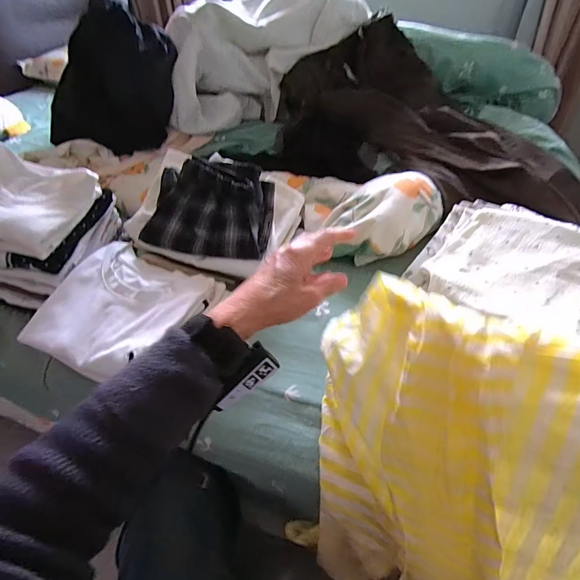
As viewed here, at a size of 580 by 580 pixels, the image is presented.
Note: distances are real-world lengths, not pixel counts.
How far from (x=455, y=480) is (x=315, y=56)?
870 millimetres

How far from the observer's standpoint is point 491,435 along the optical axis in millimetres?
294

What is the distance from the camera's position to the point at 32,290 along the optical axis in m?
0.545

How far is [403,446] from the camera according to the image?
0.344 meters

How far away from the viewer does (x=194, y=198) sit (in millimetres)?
568

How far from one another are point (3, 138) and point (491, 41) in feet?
4.577

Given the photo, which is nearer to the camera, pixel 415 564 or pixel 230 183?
pixel 415 564

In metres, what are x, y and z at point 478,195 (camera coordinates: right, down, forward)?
(0.384, -0.192, 0.699)

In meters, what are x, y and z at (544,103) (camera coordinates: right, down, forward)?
(0.751, -0.551, 1.013)

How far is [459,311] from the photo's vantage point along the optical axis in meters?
0.342

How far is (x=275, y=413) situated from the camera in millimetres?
459

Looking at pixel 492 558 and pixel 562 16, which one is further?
pixel 562 16

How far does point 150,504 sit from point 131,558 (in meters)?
0.064

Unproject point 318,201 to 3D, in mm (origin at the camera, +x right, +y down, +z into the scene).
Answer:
(57, -181, 698)

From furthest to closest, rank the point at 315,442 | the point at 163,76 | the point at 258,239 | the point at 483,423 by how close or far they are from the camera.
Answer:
the point at 163,76 → the point at 258,239 → the point at 315,442 → the point at 483,423

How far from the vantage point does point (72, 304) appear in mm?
509

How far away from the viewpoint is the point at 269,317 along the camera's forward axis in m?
0.301

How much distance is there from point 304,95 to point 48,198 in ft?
1.943

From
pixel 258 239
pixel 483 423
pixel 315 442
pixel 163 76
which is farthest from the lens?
pixel 163 76

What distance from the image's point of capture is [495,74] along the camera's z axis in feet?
3.056

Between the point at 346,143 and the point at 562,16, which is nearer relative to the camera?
the point at 346,143

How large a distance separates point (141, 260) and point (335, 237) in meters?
0.352

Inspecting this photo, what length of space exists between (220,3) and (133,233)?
607 millimetres
